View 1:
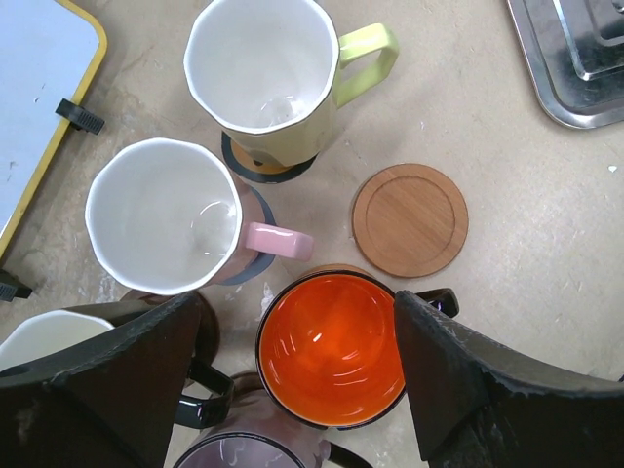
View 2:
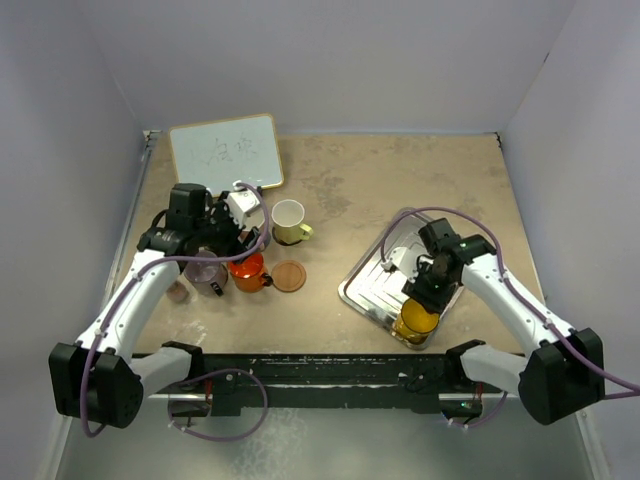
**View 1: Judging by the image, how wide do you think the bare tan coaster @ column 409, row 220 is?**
Approximately 3.6 in

